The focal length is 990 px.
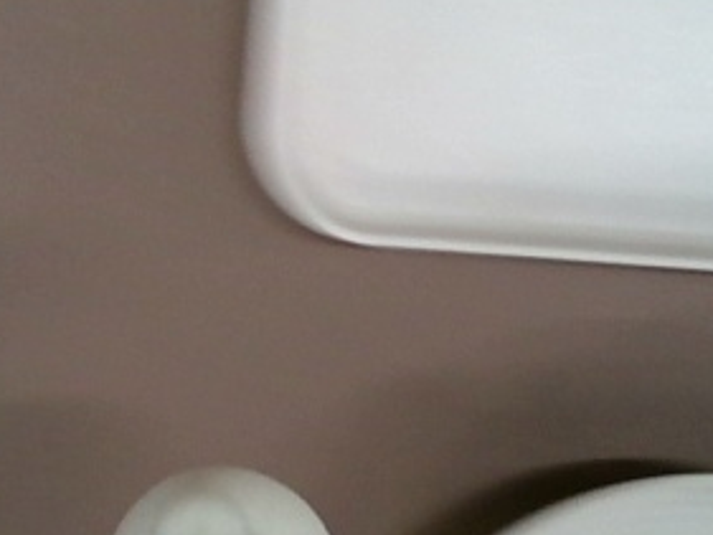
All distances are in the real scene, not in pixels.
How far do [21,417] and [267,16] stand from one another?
13.4cm

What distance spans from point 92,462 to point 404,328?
9.9 cm

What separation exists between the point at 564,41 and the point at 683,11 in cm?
3.4

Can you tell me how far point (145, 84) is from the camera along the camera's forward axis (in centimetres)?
27.0

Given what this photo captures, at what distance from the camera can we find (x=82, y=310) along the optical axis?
0.276 meters

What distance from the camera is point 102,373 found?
0.278 m

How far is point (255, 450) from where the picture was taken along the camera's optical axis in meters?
0.286

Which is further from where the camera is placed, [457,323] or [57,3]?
[457,323]

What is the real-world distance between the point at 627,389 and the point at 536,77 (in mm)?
94

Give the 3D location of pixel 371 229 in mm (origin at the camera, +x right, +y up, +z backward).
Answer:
(4, 11, -274)

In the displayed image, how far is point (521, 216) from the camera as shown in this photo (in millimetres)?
280

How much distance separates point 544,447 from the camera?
294 millimetres

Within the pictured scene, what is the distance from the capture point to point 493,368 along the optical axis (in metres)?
0.290

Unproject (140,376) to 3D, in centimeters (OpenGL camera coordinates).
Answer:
(-6.3, -3.1, -28.0)

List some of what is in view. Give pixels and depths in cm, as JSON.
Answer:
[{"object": "small pale bun", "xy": [237, 513], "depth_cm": 15.7}, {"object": "tray", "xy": [655, 31], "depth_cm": 28.0}]

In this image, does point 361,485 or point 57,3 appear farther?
point 361,485

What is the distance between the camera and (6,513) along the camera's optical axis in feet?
0.919
